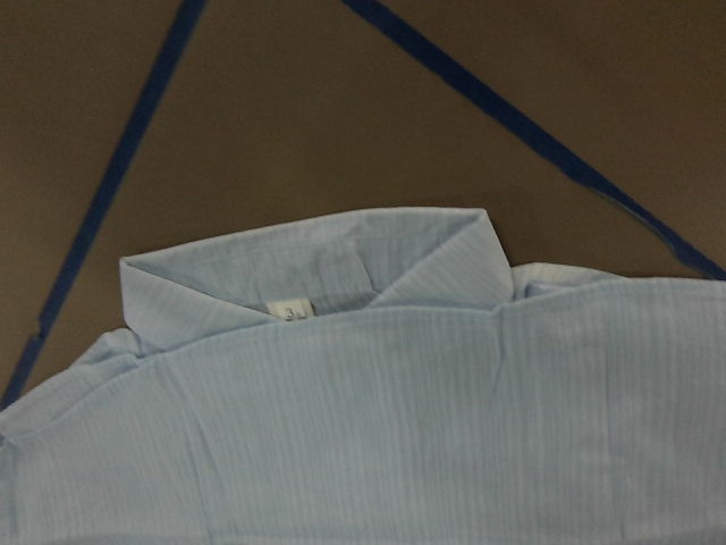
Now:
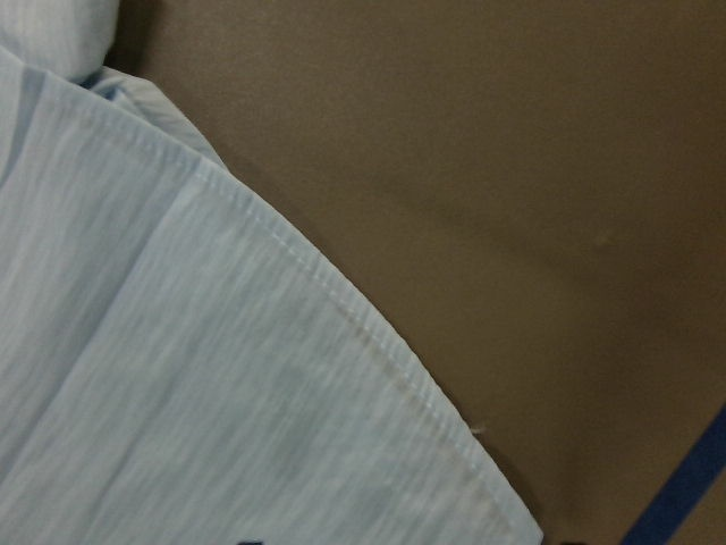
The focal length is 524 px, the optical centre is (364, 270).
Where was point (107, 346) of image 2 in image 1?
out of view
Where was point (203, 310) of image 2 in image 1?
out of view
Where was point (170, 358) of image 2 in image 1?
out of view
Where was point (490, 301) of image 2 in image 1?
out of view
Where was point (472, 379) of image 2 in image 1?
out of view
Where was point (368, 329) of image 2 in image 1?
out of view
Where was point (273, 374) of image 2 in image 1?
out of view
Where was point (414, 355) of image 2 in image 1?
out of view
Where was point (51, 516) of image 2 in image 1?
out of view
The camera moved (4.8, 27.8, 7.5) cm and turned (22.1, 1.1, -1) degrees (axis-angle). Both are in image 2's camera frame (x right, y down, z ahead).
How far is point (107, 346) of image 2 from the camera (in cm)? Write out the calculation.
In image 1: out of view, so can't triangulate
Depth ≈ 17.1 cm
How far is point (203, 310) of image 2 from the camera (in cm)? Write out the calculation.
In image 1: out of view, so can't triangulate
Depth ≈ 16.8 cm
